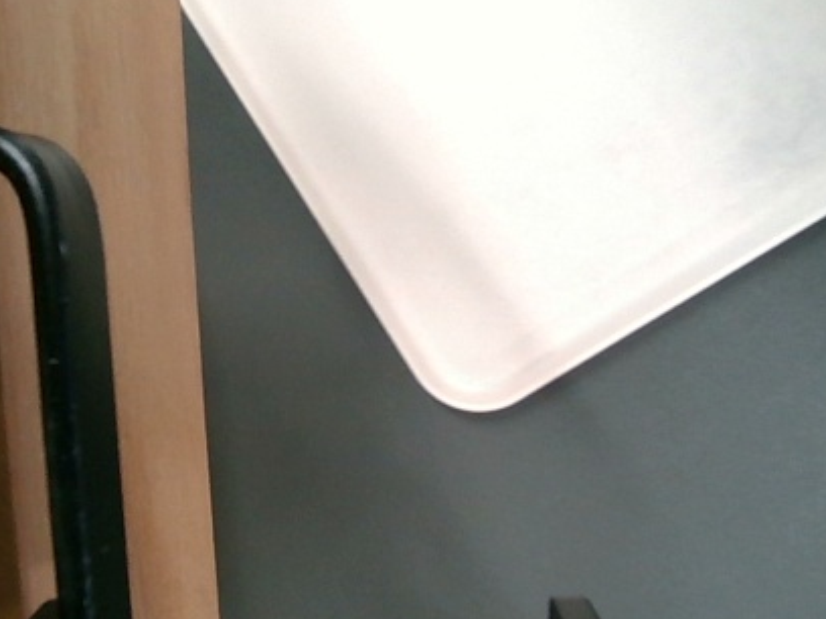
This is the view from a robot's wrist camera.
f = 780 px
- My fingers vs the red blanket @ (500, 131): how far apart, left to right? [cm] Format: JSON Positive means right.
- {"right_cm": null}
